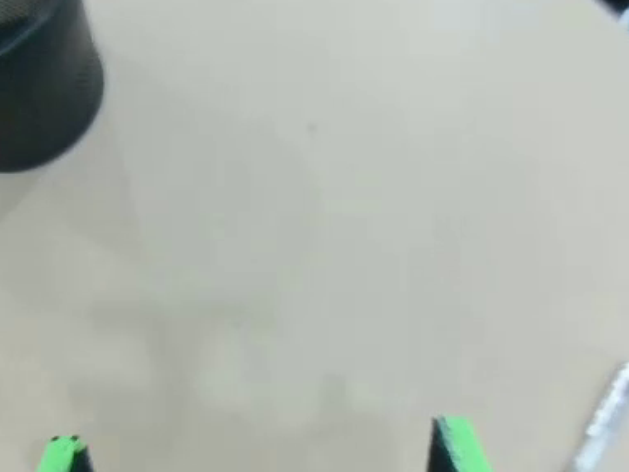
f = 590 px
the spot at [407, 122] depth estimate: 29.2 cm
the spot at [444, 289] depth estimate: 28.0 cm
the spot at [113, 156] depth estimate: 25.3 cm
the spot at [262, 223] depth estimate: 26.3 cm
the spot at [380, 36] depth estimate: 29.9 cm
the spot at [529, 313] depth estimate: 29.0 cm
